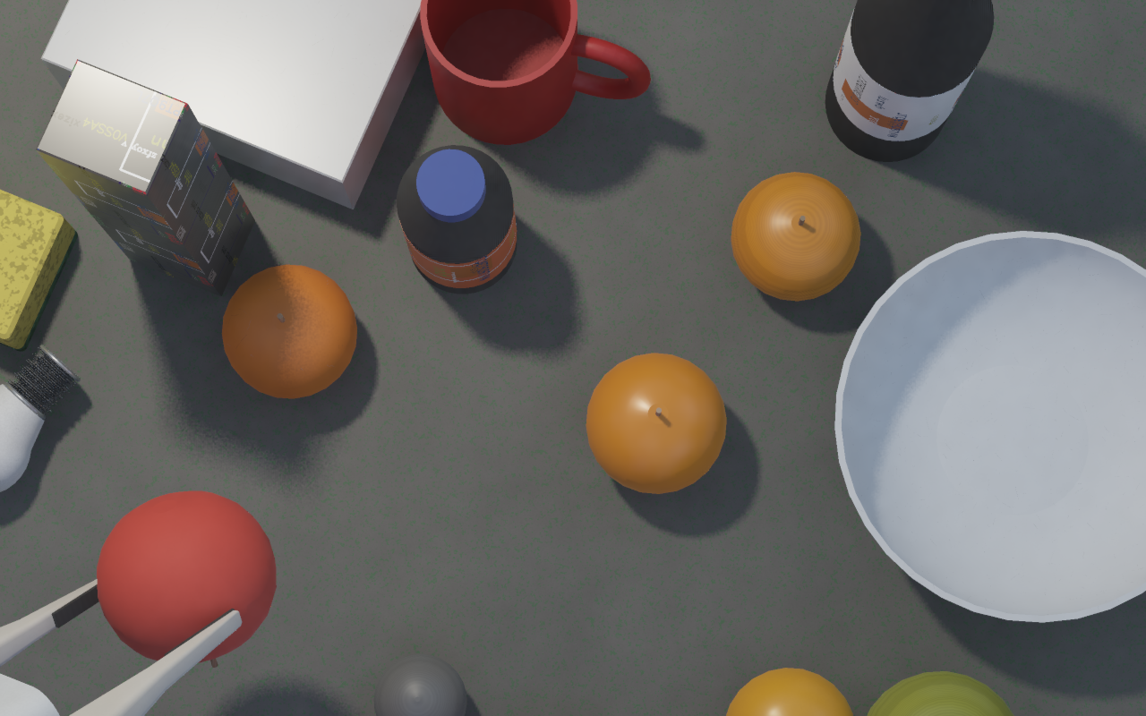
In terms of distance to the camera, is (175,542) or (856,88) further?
(856,88)

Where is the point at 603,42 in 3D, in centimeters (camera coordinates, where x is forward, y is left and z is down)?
(112.4, -1.4, -14.4)

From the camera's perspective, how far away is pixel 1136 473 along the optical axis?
3.825 feet

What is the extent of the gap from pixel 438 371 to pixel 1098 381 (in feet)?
1.04

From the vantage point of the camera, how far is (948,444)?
3.859 ft

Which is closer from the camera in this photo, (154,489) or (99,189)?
(99,189)

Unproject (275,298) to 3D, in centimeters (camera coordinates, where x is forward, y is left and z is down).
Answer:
(113.6, 13.7, -2.7)

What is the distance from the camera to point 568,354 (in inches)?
46.79

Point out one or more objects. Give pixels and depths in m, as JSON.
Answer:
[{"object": "mug", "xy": [513, 54], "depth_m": 1.210}, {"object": "box", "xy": [147, 176], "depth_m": 0.987}]

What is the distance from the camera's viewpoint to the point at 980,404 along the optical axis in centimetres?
118.0

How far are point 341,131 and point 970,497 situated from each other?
34.3cm

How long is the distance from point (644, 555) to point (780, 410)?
96 mm

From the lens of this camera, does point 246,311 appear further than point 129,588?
Yes

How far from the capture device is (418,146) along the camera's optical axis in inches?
47.49

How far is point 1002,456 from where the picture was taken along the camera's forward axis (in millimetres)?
1175

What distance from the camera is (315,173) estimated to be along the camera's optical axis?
3.775 ft

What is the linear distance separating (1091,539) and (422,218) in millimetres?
349

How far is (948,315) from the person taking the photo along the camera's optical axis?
1.17 m
